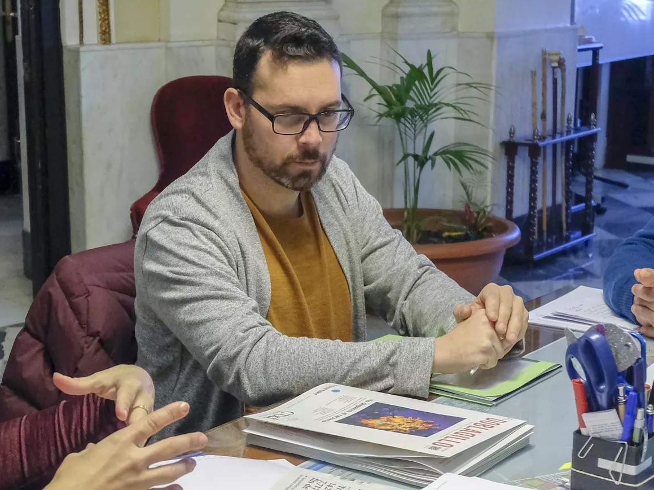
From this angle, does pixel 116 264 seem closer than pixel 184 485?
No

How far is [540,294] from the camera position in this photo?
16.7ft

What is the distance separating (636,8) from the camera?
23.8 ft

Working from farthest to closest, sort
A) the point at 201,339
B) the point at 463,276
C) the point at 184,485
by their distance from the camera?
the point at 463,276, the point at 201,339, the point at 184,485

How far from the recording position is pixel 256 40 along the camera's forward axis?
7.19ft

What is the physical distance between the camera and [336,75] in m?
2.20

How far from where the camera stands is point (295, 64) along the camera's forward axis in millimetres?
2150

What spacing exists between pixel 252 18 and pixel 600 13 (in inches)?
107

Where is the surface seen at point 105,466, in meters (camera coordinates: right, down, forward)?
(-0.21, 0.21, 1.17)

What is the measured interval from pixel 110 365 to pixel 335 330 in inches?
17.0

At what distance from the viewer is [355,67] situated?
4550 mm

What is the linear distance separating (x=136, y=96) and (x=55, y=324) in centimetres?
278

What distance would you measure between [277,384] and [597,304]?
2.48 feet

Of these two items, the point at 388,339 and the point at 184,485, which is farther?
the point at 388,339

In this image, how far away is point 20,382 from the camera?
194cm

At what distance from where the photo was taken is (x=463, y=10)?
535 centimetres

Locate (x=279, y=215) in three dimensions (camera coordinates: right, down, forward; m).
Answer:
(-0.08, -0.05, 2.25)

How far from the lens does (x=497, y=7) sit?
5.30 m

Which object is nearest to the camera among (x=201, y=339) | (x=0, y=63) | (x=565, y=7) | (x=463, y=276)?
(x=201, y=339)

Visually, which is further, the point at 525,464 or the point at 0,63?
the point at 0,63

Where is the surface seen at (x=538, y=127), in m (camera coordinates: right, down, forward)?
(0.91, -0.50, 5.57)

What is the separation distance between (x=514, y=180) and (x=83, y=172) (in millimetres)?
1935

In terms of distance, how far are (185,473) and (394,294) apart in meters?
1.06
